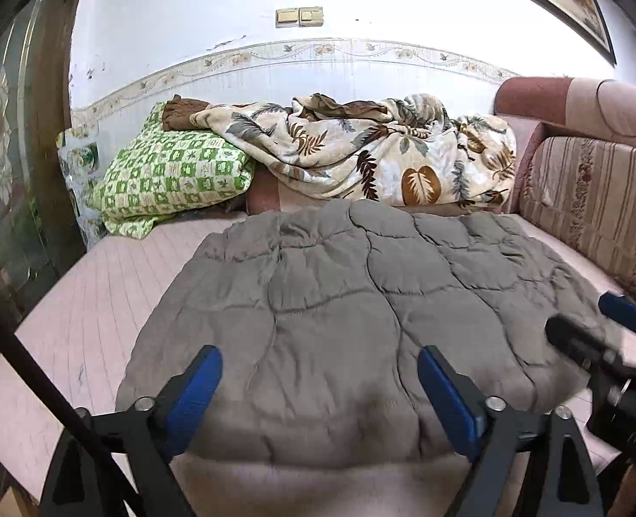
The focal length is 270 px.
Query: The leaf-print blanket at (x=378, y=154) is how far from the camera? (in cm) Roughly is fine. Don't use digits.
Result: sixty-six centimetres
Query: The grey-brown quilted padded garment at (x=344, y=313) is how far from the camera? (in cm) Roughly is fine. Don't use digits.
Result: nineteen centimetres
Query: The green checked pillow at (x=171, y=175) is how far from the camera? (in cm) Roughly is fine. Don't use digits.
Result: fifty-seven centimetres
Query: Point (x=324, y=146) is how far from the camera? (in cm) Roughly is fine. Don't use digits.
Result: sixty-seven centimetres
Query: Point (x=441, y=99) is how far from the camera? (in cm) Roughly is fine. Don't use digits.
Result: eighty-two centimetres
